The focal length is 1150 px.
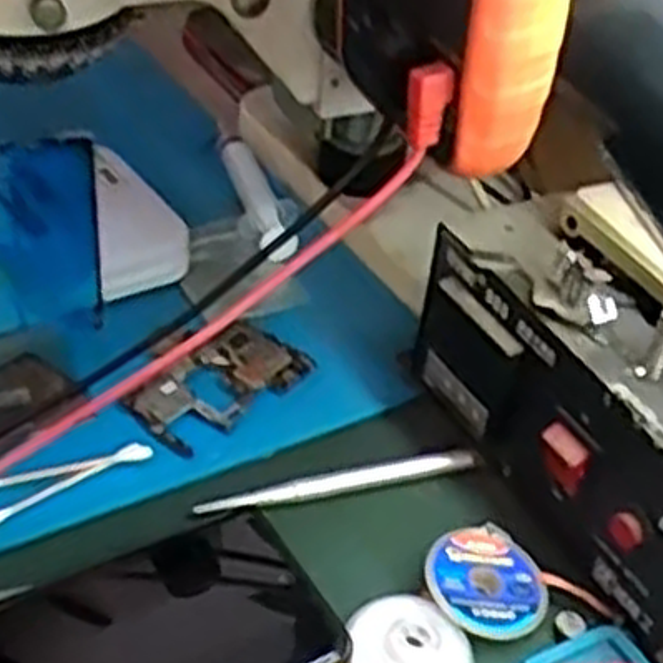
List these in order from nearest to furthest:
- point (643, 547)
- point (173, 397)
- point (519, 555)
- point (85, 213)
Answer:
point (643, 547), point (519, 555), point (173, 397), point (85, 213)

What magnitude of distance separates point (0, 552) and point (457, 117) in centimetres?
22.0

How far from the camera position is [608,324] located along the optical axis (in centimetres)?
40.2

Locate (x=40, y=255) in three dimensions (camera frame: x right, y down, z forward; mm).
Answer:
(-129, -33, 520)

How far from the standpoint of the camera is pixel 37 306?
50.8cm

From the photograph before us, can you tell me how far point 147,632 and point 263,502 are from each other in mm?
293

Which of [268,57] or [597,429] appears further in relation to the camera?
[268,57]

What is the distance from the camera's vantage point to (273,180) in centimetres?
58.5

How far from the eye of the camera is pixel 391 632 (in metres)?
0.387

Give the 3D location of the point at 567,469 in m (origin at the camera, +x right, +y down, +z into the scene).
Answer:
(0.082, 0.048, 0.398)

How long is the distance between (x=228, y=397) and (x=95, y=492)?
0.072 metres

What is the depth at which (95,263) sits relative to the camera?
1.680 ft

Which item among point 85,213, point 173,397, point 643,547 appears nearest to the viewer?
point 643,547

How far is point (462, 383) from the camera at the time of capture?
447mm

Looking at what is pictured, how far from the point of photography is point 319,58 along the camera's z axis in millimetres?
499

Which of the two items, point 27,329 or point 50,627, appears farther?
point 50,627

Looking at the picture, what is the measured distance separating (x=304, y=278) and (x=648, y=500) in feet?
0.732

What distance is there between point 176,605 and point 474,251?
35.5 cm

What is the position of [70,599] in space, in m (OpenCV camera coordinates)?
(-0.150, 0.154, 0.650)

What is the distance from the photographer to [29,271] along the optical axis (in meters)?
0.515

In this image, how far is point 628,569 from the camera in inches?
15.09

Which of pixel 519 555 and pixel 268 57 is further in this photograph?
pixel 268 57

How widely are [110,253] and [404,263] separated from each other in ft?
0.476
